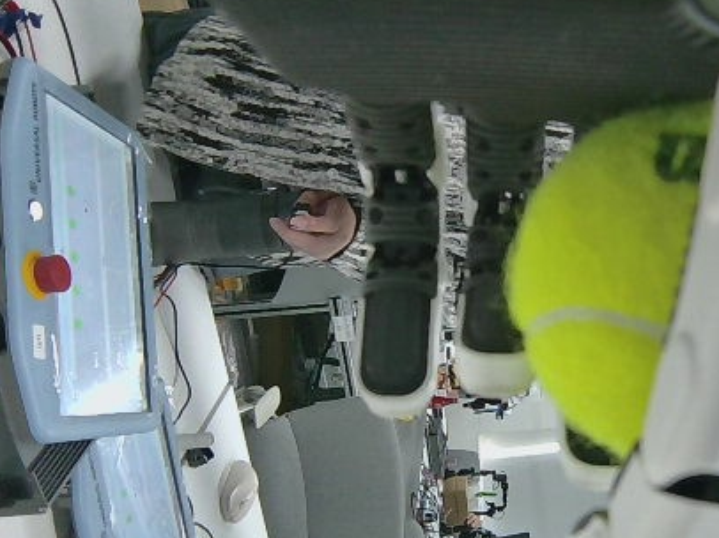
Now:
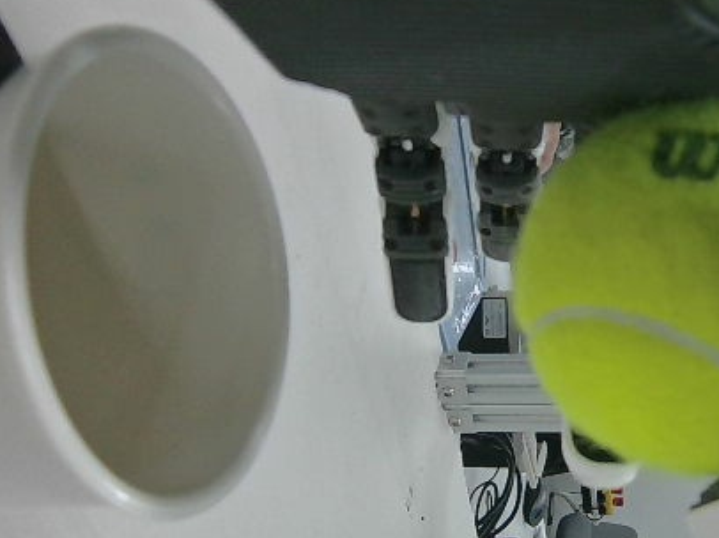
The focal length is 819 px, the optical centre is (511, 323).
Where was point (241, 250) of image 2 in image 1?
out of view
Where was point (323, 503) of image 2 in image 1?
out of view
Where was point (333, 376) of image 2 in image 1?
out of view
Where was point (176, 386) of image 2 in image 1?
out of view
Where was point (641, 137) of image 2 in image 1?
moved
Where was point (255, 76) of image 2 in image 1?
out of view
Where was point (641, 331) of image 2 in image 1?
moved
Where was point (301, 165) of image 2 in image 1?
out of view
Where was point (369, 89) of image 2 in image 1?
on the gripper
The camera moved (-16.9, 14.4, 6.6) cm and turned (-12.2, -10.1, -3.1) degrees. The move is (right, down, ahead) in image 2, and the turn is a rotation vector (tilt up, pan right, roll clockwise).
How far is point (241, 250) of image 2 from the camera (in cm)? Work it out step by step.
Same point in image 1: out of view, so can't triangulate
Estimated depth ~ 20.8 cm
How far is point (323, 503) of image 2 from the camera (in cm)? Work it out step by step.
Same point in image 1: out of view, so can't triangulate
Estimated depth ~ 44.4 cm
